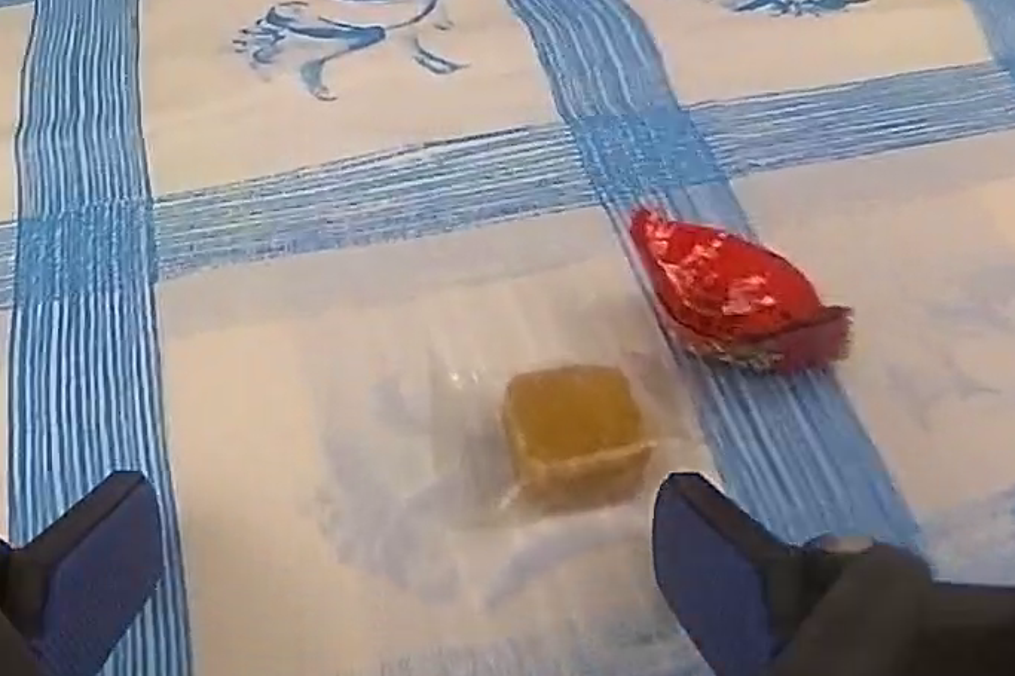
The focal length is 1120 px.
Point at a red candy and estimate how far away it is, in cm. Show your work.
Location: (724, 293)
Endpoints: (715, 360), (751, 239)
Size in pixels = sqrt((751 - 715)^2 + (360 - 239)^2) = 126 px
Real size: about 2.1 cm
Depth = focal length * real size / size in pixels = 1120 * 2.1 / 126 = 18.7 cm
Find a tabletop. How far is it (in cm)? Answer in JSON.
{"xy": [294, 205], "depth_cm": 21.8}
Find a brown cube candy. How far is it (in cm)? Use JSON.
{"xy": [572, 455], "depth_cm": 16.5}
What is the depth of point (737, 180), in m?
0.22
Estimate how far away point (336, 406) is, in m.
0.18
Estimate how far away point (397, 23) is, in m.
0.26
